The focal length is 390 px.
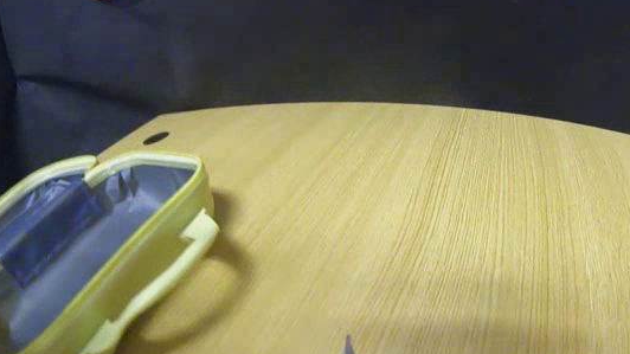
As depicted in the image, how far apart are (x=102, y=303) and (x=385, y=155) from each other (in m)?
0.339

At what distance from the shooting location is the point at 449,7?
443 mm

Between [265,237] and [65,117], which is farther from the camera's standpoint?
[65,117]

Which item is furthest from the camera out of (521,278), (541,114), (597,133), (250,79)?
(250,79)

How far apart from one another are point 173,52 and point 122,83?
190 millimetres

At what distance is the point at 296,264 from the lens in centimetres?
30.3

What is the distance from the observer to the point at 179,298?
295 mm

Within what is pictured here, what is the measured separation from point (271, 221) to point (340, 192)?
0.077m

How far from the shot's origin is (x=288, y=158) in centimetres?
48.0

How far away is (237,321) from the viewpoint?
0.852 feet

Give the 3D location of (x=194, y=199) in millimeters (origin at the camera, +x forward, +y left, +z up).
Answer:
(333, 108, -19)

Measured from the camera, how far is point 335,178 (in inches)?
16.31

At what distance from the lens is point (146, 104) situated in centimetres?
80.3

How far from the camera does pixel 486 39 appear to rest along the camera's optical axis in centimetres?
45.3

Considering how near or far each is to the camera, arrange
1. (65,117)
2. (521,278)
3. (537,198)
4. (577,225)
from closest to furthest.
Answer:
(521,278)
(577,225)
(537,198)
(65,117)

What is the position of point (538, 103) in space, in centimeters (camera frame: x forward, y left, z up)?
(48.1, -31.3, 14.3)

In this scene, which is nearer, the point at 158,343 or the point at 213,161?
the point at 158,343

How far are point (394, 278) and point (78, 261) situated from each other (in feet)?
1.130

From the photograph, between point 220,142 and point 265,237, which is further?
point 220,142

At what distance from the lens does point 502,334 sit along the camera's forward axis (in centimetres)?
20.3

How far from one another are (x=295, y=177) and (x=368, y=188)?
9.2 cm

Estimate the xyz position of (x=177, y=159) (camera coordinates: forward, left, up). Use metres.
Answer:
(0.390, 0.146, 0.028)

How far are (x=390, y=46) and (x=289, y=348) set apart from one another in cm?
47.6
